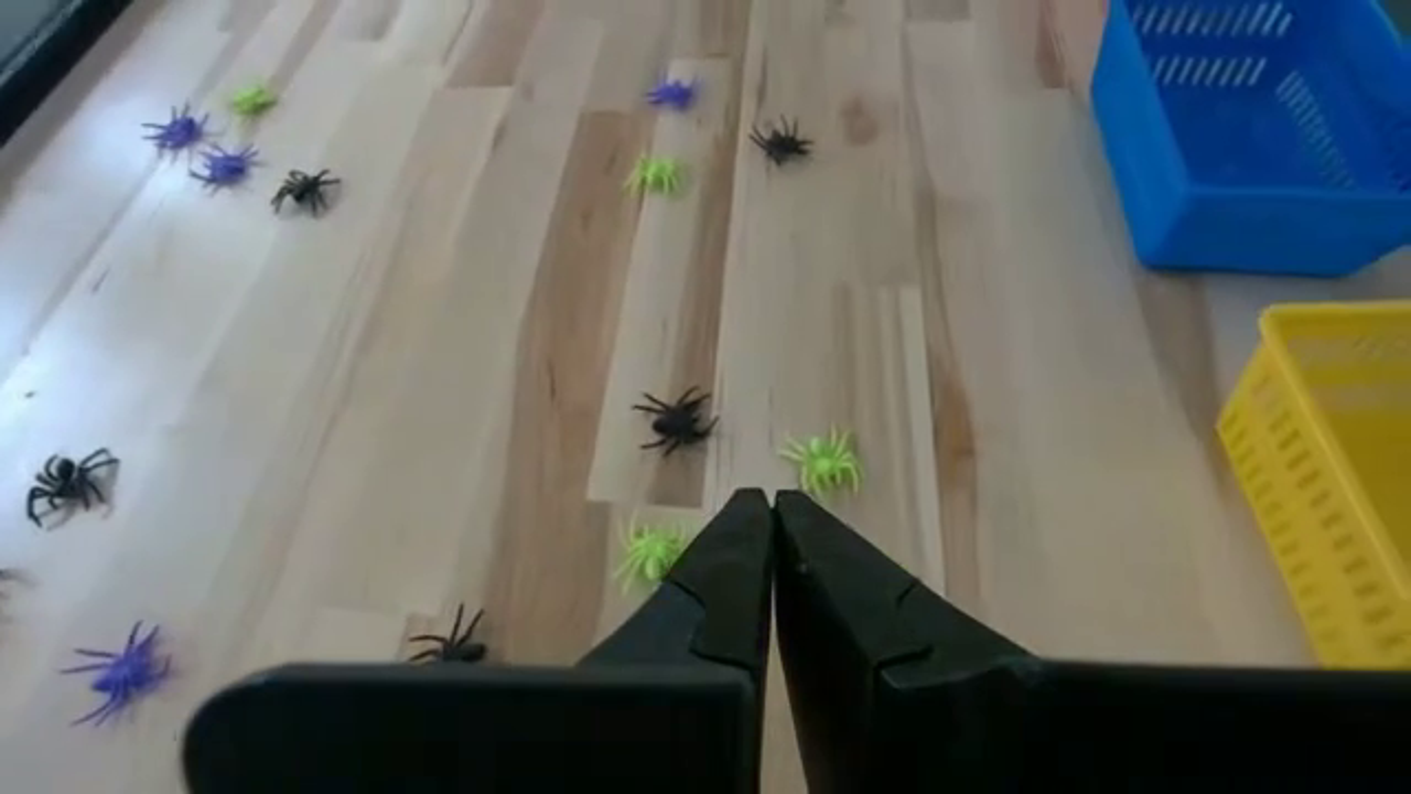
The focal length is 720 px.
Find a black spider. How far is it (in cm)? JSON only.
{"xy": [67, 477], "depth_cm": 28.7}
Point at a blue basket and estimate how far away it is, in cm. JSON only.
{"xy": [1251, 102], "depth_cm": 37.2}
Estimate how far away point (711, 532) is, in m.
0.087
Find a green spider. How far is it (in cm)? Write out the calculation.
Pixel: (830, 466)
Edges: (799, 470), (857, 456)
Apparent size = sqrt((857 - 799)^2 + (470 - 456)^2) = 60 px
Actual size: about 2.3 cm
Distance = focal length * actual size / apparent size = 720 * 2.3 / 60 = 27.6 cm
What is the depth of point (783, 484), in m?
0.274
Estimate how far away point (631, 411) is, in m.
0.293
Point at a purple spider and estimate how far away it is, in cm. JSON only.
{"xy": [135, 669], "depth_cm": 24.7}
